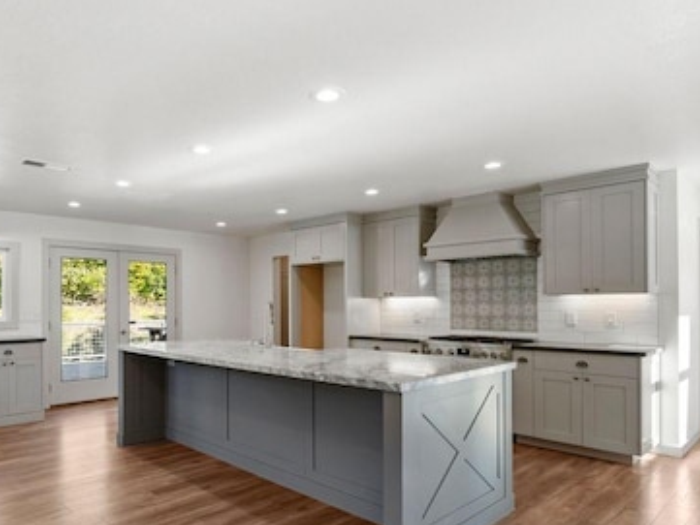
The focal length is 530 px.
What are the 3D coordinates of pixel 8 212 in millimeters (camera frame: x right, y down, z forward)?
(-3996, -608, 5654)

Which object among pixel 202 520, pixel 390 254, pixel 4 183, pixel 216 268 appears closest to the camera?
pixel 202 520

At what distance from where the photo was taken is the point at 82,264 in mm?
6385

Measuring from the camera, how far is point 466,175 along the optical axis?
15.9ft

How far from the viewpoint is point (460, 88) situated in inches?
114

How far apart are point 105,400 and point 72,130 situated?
14.6 feet

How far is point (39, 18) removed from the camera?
193cm

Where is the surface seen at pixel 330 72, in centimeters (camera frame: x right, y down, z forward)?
(-12, -90, 261)

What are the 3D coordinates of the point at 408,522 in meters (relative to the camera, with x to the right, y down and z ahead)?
(0.26, 1.23, 2.52)

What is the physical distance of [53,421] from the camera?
17.2 feet

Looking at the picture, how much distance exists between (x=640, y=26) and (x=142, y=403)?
4.29m

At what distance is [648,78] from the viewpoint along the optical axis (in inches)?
116

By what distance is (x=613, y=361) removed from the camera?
184 inches

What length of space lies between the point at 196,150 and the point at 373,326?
12.4ft

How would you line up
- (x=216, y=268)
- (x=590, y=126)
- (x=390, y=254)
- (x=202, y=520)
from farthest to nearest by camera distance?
(x=216, y=268) > (x=390, y=254) > (x=590, y=126) > (x=202, y=520)

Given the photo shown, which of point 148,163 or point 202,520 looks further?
point 148,163

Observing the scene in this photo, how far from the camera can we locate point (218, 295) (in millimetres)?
8032

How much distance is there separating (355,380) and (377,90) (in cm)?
148

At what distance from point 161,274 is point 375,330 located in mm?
3103

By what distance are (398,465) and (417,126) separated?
2045 millimetres

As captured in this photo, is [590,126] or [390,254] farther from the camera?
[390,254]

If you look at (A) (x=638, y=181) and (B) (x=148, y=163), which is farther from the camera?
(A) (x=638, y=181)

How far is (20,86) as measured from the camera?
8.21 feet
